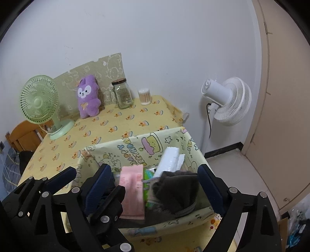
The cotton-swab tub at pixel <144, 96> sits 54.5 cm from the camera.
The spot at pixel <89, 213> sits 6.1 cm from the camera.
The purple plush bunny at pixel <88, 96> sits 51.3 cm from the camera.
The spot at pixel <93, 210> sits 6.7 cm from the camera.
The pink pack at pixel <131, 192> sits 16.4 cm from the camera.
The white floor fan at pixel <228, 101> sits 51.8 cm from the camera.
